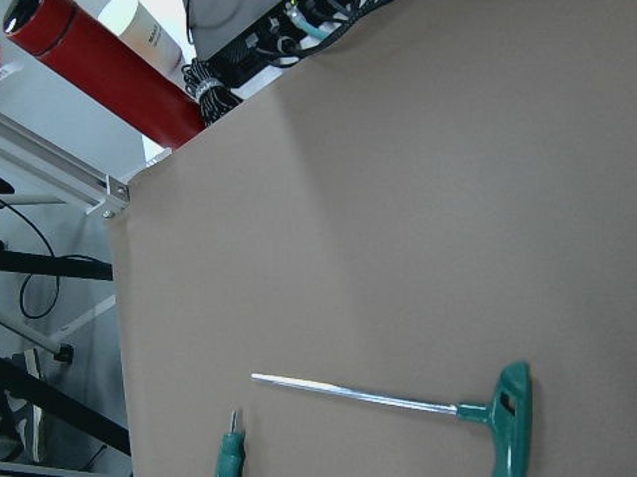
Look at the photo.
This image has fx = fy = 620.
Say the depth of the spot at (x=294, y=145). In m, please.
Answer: 0.527 metres
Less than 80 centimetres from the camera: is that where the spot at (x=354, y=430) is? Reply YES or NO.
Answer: YES
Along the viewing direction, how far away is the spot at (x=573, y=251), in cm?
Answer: 37.5 centimetres
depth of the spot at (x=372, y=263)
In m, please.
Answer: 0.444 metres
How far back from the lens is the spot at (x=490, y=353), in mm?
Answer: 377 millimetres
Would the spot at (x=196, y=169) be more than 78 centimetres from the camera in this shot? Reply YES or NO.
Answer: NO
